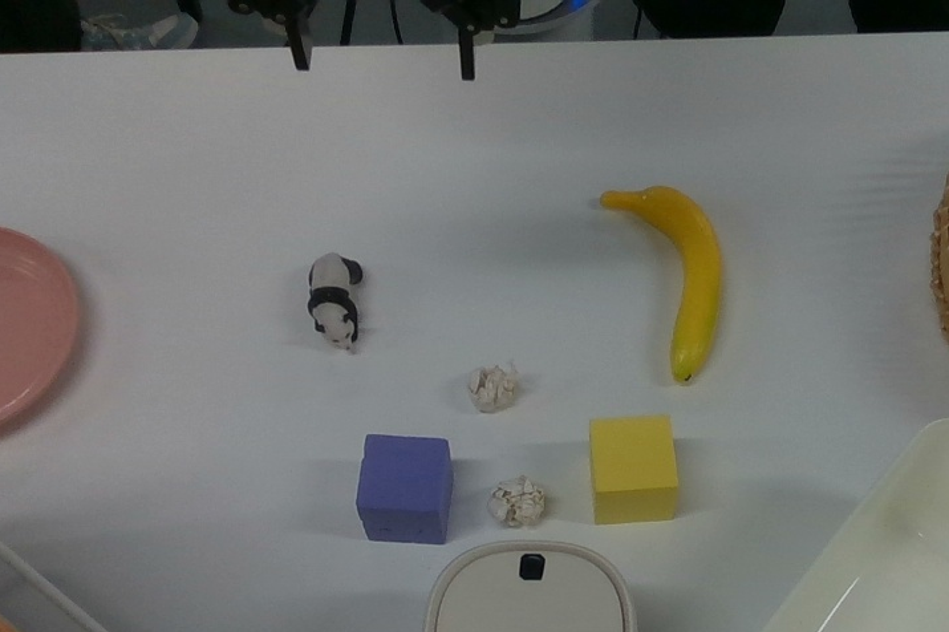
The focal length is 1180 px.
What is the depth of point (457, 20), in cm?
62.9
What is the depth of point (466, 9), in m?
0.623
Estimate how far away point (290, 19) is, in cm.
63.0
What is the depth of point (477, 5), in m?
0.630
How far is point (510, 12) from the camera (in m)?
0.624
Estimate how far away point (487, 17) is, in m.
0.635
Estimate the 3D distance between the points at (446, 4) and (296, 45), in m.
0.096
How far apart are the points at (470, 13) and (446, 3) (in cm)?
1.8
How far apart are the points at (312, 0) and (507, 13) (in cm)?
10.1
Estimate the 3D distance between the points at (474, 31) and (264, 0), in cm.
11.1
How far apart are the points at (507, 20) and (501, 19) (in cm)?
0.4
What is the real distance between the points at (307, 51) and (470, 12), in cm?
10.4
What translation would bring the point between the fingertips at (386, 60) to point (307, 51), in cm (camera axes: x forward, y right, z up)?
-1.0, -4.3, 0.2
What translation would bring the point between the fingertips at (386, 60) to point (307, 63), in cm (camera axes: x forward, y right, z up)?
-0.9, -4.3, -0.5
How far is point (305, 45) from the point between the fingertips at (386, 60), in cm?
4.5
